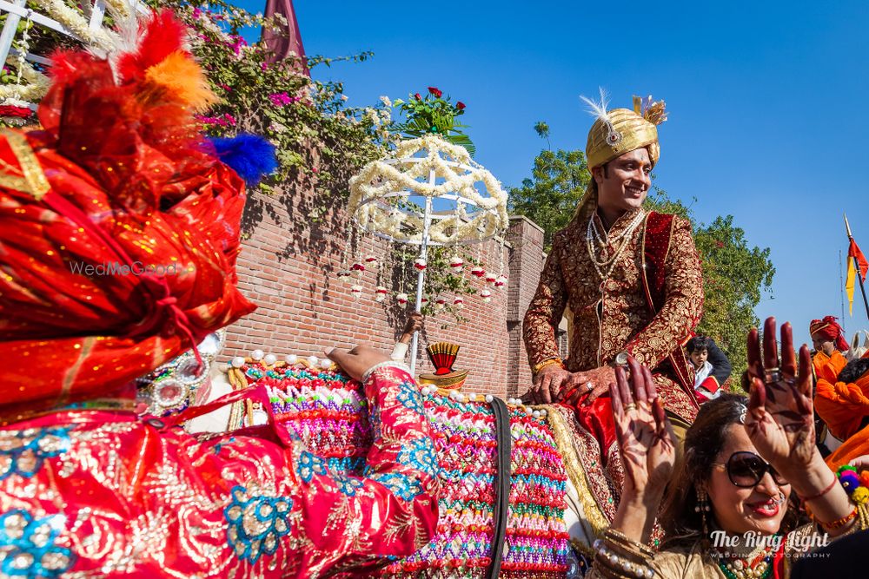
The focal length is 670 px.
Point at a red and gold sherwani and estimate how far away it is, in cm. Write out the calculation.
Position in the image: (615, 334)
Edge pixels: (587, 519), (636, 212)
Apparent span = √((636 - 587)² + (519 - 212)²) = 311 px
True span ≈ 85.1 cm
Depth = focal length × true span / apparent span = 670 × 85.1 / 311 = 183.3 cm
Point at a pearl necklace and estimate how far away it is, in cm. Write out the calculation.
Position in the image: (605, 240)
Edge pixels: (592, 264), (640, 209)
Apparent span = √((640 - 592)² + (264 - 209)²) = 73 px
True span ≈ 21.0 cm
Depth = focal length × true span / apparent span = 670 × 21.0 / 73 = 192.7 cm
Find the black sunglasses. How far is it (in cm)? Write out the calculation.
Position in the image: (750, 470)
Edge pixels: (716, 463), (789, 483)
Apparent span = √((789 - 716)² + (483 - 463)²) = 76 px
True span ≈ 14.6 cm
Depth = focal length × true span / apparent span = 670 × 14.6 / 76 = 128.7 cm
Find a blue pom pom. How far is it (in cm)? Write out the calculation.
Position in the image: (247, 156)
Edge pixels: (211, 141), (275, 168)
Apparent span = √((275 - 211)² + (168 - 141)²) = 69 px
True span ≈ 11.5 cm
Depth = focal length × true span / apparent span = 670 × 11.5 / 69 = 111.7 cm
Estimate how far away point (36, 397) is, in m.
0.839
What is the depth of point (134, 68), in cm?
92.6
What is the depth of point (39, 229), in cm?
82.0
